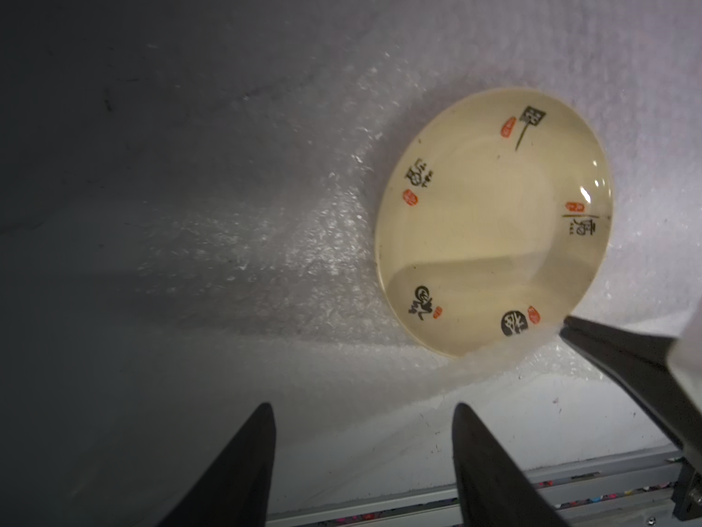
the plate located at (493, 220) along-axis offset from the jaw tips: 5 inches
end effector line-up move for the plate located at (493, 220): right by 3 inches; up by 0 inches
